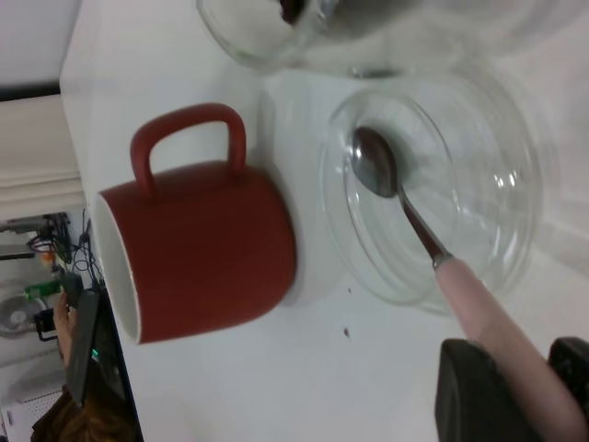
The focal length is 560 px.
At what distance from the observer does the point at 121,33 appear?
499mm

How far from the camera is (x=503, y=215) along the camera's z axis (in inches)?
7.01

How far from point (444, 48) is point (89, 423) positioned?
168.3 cm

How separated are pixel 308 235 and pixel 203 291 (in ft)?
0.198

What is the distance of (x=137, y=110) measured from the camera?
1.672 feet

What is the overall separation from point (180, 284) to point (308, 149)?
8.8 centimetres

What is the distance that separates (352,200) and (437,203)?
5.2 cm

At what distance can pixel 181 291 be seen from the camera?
0.264 m

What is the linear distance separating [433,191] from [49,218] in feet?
6.015

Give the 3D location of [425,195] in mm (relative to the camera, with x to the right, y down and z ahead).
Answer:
(50, -11, 206)

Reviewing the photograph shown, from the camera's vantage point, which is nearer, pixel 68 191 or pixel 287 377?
pixel 287 377

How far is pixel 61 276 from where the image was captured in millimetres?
2039

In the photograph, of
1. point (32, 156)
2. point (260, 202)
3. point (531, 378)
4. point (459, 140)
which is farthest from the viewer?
point (32, 156)

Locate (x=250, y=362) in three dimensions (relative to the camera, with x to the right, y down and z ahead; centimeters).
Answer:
(-2.8, 9.7, 40.0)

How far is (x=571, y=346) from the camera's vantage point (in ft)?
0.388

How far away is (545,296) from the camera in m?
0.172

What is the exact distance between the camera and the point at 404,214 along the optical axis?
21.8 centimetres

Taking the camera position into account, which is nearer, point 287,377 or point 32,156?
point 287,377

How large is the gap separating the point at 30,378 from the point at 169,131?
285.5cm

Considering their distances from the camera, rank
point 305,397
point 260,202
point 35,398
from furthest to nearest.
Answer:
point 35,398
point 305,397
point 260,202

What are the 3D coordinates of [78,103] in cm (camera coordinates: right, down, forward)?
(-27.7, -16.1, 74.0)

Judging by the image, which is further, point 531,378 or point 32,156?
point 32,156

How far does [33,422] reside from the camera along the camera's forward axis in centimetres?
262.2
